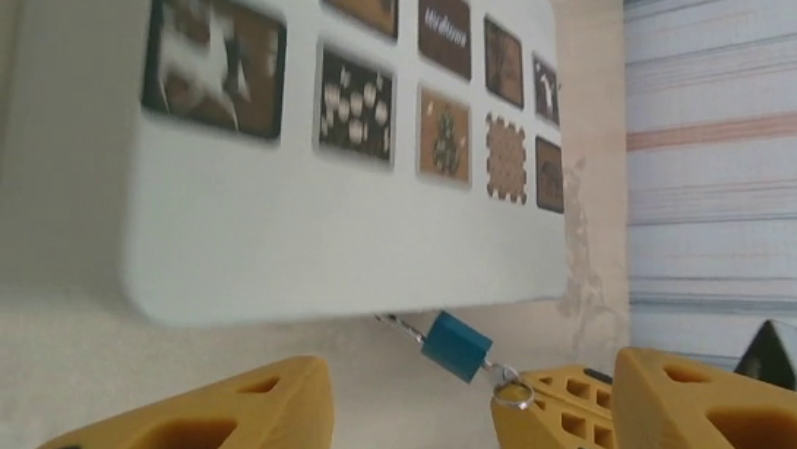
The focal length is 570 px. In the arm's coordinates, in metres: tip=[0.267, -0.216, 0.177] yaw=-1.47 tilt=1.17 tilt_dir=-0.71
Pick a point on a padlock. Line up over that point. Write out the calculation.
Padlock: at (458, 344)
Spot straight below the gripper: (14, 337)
Gap right in the image ≈ 0.112 m
Gap up in the image ≈ -0.004 m
Image right, in the arm's axes = (cos(yaw), sin(yaw)) = (cos(-1.47), sin(-1.47)) = (0.101, -0.995)
Image up, in the arm's axes = (-sin(yaw), cos(yaw)) = (0.995, 0.101)
Move = gap right × image right + gap up × image up = 0.112 × (0.101, -0.995) + (-0.004) × (0.995, 0.101) = (0.007, -0.112) m
New position = tip + move = (0.267, -0.216) + (0.007, -0.112) = (0.274, -0.328) m
Distance to move = √(0.007² + (-0.112)²) = 0.112 m
Lined up already (within 0.02 m)? 0.112 ≥ 0.02, so no
